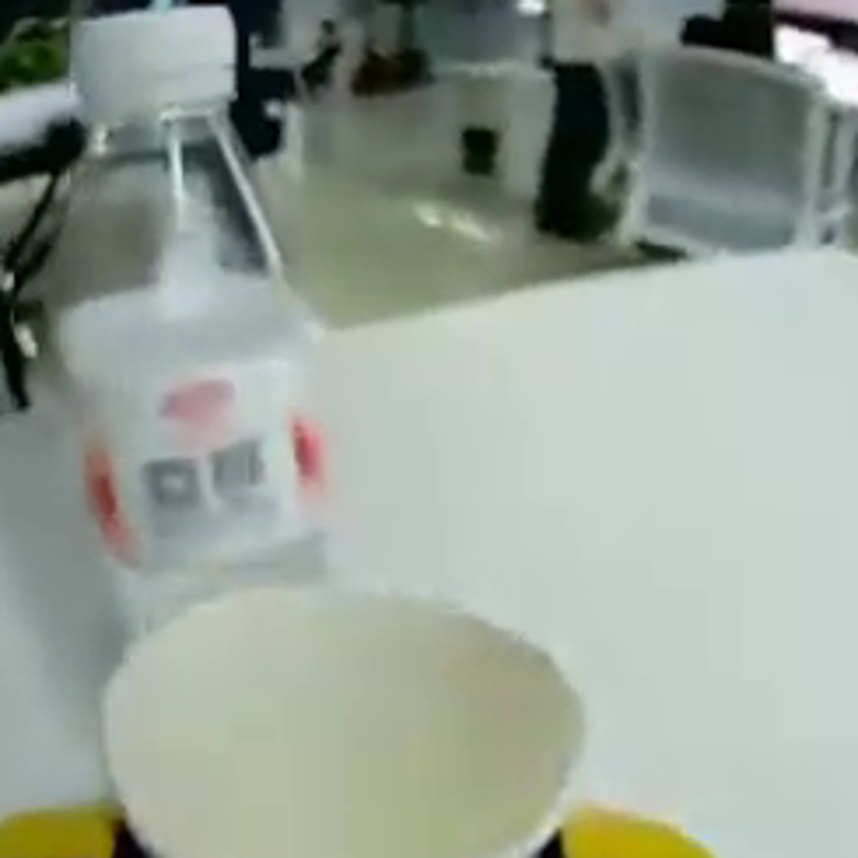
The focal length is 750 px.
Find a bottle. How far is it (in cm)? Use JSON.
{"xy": [180, 330], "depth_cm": 13.9}
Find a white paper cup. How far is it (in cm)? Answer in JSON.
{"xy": [337, 765], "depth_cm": 8.6}
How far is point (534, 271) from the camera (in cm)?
285.7
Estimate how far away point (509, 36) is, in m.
3.878
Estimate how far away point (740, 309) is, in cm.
47.6
